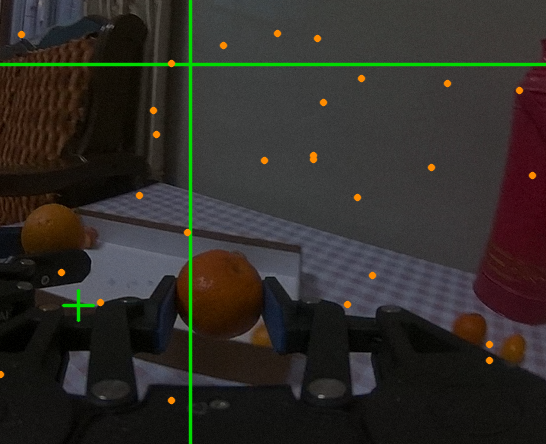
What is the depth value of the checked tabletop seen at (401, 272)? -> Approximately 53 centimetres.
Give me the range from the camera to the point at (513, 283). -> Approximately 41 centimetres.
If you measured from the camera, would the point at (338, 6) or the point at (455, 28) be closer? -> The point at (455, 28).
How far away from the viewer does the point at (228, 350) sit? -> Approximately 28 centimetres.
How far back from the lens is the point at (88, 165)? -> Approximately 67 centimetres.
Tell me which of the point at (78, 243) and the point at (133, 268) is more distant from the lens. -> The point at (133, 268).
